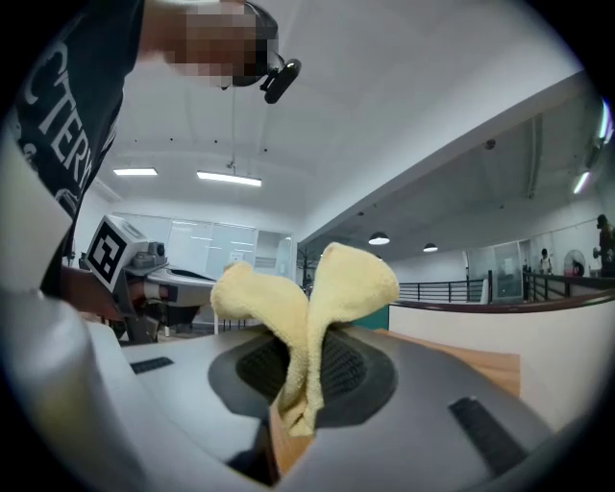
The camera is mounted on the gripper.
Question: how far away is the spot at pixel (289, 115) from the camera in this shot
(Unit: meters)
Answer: 1.986

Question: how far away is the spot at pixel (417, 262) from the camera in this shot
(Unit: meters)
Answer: 6.132

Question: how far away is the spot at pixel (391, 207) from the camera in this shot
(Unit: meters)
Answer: 4.198

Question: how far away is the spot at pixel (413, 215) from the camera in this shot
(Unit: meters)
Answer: 4.451

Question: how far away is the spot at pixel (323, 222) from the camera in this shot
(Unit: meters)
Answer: 2.645

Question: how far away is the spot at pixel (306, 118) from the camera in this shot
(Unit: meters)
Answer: 2.039

